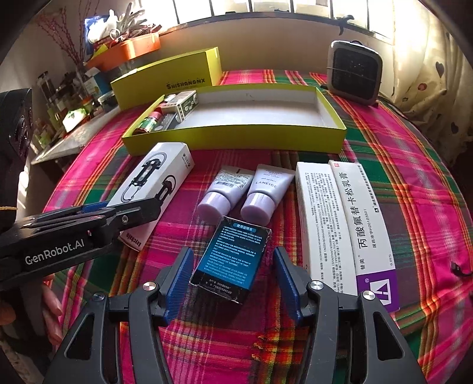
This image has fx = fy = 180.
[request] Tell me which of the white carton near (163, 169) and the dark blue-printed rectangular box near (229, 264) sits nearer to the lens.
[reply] dark blue-printed rectangular box
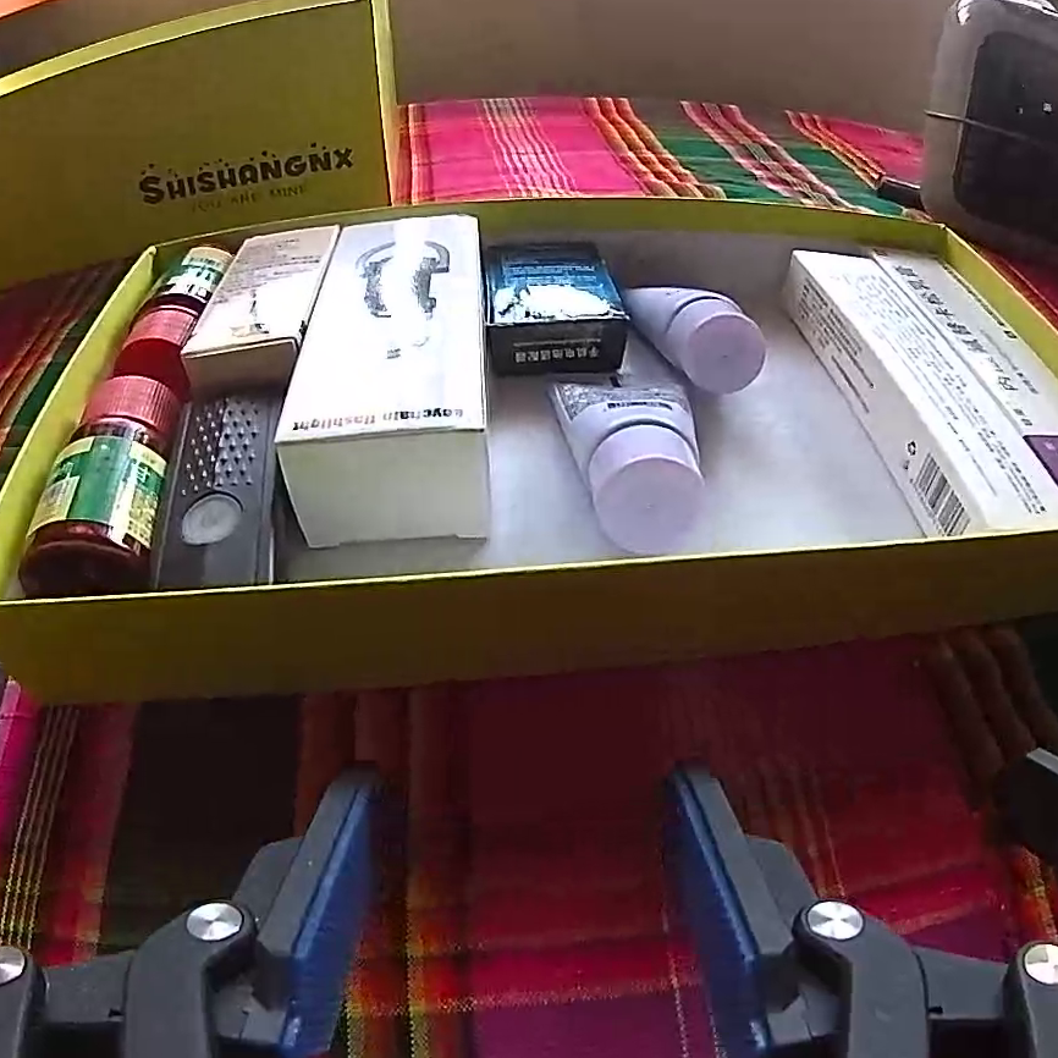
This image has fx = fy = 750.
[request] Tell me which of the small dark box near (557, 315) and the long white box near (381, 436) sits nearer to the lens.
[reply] long white box
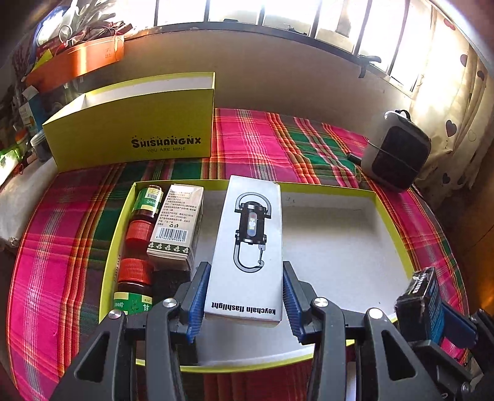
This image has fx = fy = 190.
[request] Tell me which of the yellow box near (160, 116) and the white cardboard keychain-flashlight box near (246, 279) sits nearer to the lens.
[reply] white cardboard keychain-flashlight box
